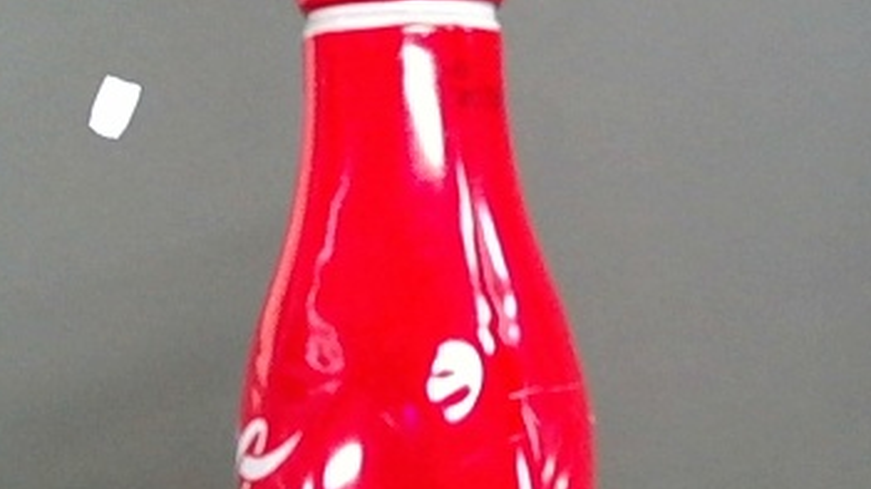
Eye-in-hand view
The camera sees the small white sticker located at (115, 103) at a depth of 473 mm.
